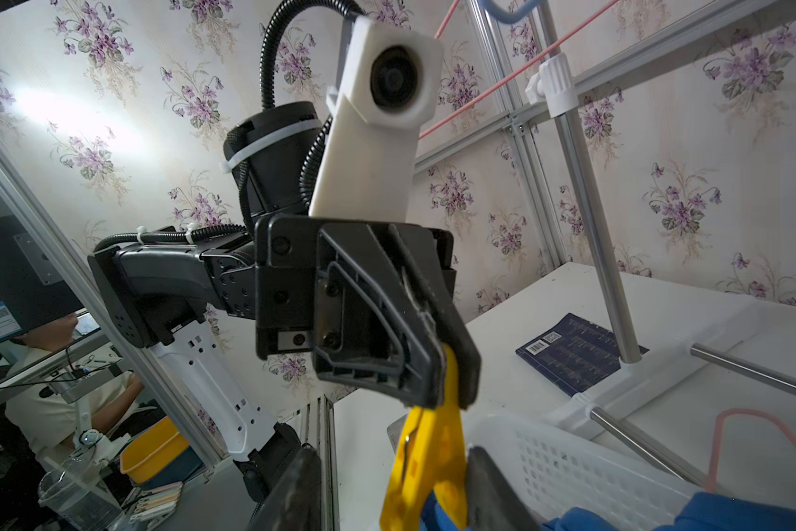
The glossy yellow clothespin at column 429, row 467: left or right of the hand?
Answer: Right
In the wrist image, what vertical offset does the glossy yellow clothespin at column 429, row 467 have from the end effector's pointing axis?
Answer: Down: 0.1 cm
